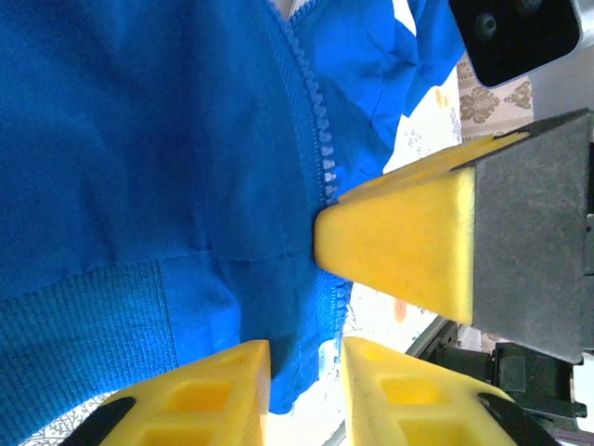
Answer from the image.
Need depth of the point at <444, 325> from the camera. Use cm.
Approx. 50.2 cm
Guess how far the point at <557, 249> is from the lens. Use cm.
Approx. 8.0 cm
In this image, which is closer: the point at <499, 70> or the point at <548, 423>?
The point at <499, 70>
Camera distance of the point at <519, 86> (cm)?
Approx. 63.0 cm
